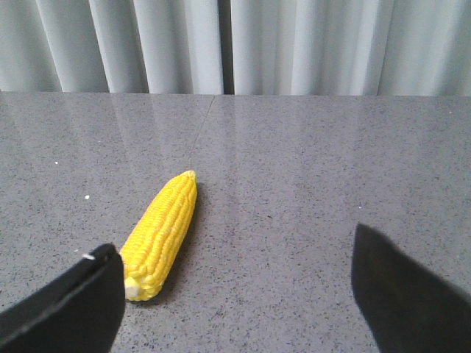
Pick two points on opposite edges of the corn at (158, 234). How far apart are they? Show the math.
True size ≈ 4.8 cm
Endpoints: (136, 224), (181, 245)
Apparent size = √((181 − 136)² + (245 − 224)²) = 50 px
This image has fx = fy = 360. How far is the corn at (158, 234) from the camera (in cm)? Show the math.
Distance = focal length × true size ÷ apparent size = 360 × 4.8 ÷ 50 = 34.6 cm
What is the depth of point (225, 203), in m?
0.443
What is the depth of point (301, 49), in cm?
67.4
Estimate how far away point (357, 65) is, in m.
0.682
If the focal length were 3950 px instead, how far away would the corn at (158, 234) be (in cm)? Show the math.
Distance = focal length × true size ÷ apparent size = 3950 × 4.8 ÷ 50 = 379.2 cm
